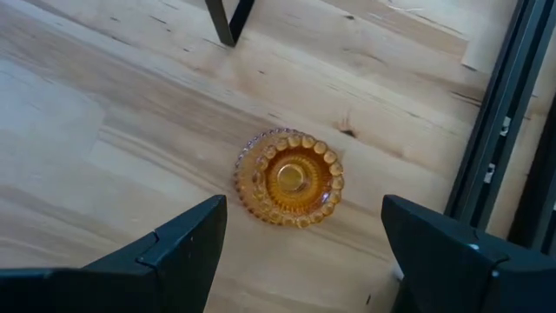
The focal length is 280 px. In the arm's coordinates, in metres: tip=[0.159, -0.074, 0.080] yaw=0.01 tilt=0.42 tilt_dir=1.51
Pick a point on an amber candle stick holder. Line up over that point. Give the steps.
Amber candle stick holder: at (288, 175)
Where the gripper would land: (293, 191)
Gap right in the image ≈ -0.004 m
Gap up in the image ≈ 0.012 m
Image right, in the arm's axes = (cos(yaw), sin(yaw)) = (cos(0.01), sin(0.01)) = (1.000, 0.010)
Image up, in the arm's axes = (-sin(yaw), cos(yaw)) = (-0.010, 1.000)
Move = gap right · image right + gap up · image up = -0.004 · (1.000, 0.010) + 0.012 · (-0.010, 1.000) = (-0.004, 0.012) m
Target = tip + move = (0.159, -0.074) + (-0.004, 0.012) = (0.155, -0.062) m
Distance to move = √((-0.004)² + 0.012²) = 0.013 m
Lined up before the move (within 0.02 m)? 0.013 < 0.02, so yes
